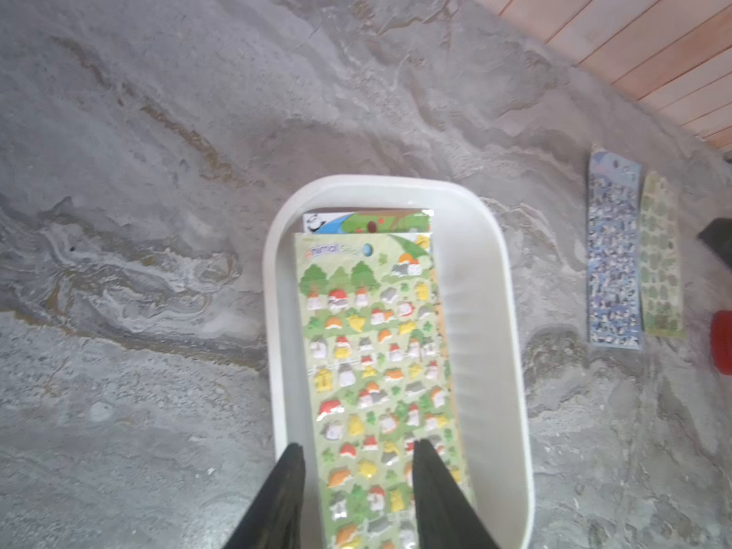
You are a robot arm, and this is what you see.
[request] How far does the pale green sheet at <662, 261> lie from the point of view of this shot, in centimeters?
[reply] Somewhere near 41.2 centimeters.
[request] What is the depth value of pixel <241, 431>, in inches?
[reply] Its depth is about 7.7 inches.
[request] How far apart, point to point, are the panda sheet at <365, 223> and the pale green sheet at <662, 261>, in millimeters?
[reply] About 446 millimeters.
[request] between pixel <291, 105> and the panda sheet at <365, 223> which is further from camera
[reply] Probably pixel <291, 105>.
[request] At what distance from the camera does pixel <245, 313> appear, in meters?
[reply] Its depth is about 0.203 meters.
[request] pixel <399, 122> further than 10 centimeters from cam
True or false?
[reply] True.
